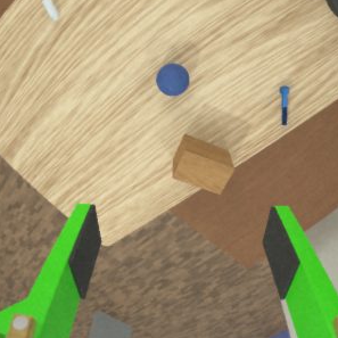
**In the gripper's own frame, what is the left/right and up/down move toward the ball (centimeters)?**
left: 0.8 centimetres and up: 2.4 centimetres

**In the left-right direction, how far is the bolt from the fingers (centimeters)?**
right: 13.9 centimetres

**how far forward must the claw go to be level with the bolt
Use centimeters.**
approximately 25.3 centimetres

